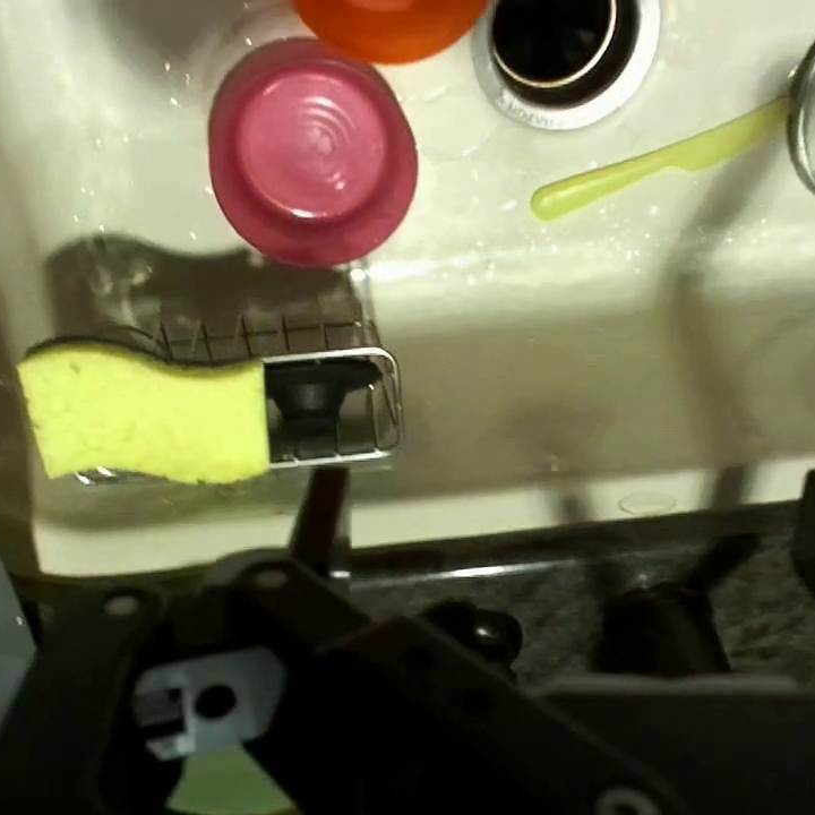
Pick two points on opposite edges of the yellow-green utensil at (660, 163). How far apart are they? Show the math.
Actual size ~ 16.6 cm
Edge pixels: (532, 213), (786, 116)
Size in the image = sqrt((786 - 532)**2 + (213 - 116)**2) = 272 px
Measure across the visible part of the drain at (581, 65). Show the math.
Actual size ~ 10.4 cm
Edge pixels: (475, 65), (650, 65)
Size in the image = 650 - 475 = 175 px
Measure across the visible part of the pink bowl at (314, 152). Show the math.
Actual size ~ 11.7 cm
Edge pixels: (209, 152), (417, 152)
Size in the image = 417 - 209 = 208 px
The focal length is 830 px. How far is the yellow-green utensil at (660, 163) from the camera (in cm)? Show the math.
Depth = focal length * actual size / size in the image = 830 * 16.6 / 272 = 50.7 cm
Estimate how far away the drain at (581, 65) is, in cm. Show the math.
Depth = focal length * actual size / size in the image = 830 * 10.4 / 175 = 49.3 cm
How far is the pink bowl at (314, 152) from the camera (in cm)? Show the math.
Depth = focal length * actual size / size in the image = 830 * 11.7 / 208 = 46.7 cm
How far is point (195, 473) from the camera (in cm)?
42.9
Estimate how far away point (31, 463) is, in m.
0.45
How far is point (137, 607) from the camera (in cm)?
10.8
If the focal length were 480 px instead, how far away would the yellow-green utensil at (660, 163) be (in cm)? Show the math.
Depth = focal length * actual size / size in the image = 480 * 16.6 / 272 = 29.3 cm
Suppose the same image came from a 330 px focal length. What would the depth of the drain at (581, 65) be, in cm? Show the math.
Depth = focal length * actual size / size in the image = 330 * 10.4 / 175 = 19.6 cm
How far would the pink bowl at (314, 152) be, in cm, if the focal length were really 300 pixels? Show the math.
Depth = focal length * actual size / size in the image = 300 * 11.7 / 208 = 16.9 cm
